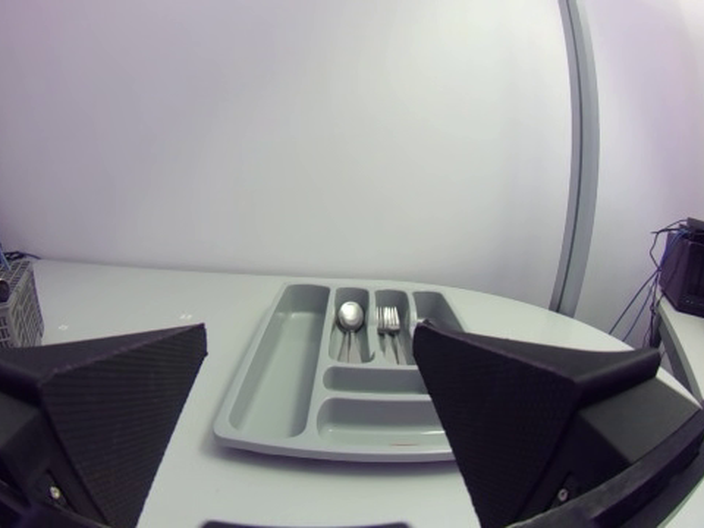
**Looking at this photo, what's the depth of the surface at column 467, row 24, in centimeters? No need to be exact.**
68 centimeters

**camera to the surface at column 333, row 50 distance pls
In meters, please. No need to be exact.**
0.68 meters

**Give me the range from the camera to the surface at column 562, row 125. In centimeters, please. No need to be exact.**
77 centimeters

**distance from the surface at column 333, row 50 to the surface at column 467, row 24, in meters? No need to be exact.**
0.38 meters

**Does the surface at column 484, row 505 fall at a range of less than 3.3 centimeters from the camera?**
no

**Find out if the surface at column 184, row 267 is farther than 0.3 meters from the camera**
yes

